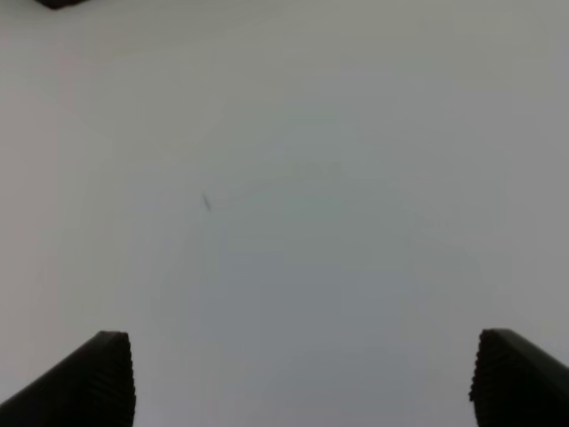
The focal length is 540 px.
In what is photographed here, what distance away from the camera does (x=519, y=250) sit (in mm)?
344

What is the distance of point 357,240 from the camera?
34.9 centimetres

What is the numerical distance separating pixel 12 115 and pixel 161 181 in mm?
120

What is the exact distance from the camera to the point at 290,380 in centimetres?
32.1

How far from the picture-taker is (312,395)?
12.52 inches

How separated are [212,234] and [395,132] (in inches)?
5.65

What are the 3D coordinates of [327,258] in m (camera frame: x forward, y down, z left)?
(0.345, 0.030, -0.027)

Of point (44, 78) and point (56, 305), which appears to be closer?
point (56, 305)

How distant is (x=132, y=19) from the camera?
16.13 inches

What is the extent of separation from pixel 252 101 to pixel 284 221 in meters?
0.092

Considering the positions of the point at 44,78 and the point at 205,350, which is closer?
the point at 205,350

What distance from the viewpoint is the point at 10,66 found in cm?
39.9

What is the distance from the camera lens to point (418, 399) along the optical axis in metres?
0.316

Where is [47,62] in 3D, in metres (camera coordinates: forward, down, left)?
(0.399, -0.109, 0.174)

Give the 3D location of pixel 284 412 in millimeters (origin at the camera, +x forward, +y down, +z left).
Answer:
(315, 116, 0)

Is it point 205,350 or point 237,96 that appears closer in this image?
point 205,350

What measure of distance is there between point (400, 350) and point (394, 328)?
1.3cm

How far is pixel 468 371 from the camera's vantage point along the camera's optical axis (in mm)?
321

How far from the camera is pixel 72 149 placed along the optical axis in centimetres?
37.5

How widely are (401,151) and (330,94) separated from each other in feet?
0.214

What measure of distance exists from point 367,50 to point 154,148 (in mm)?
169
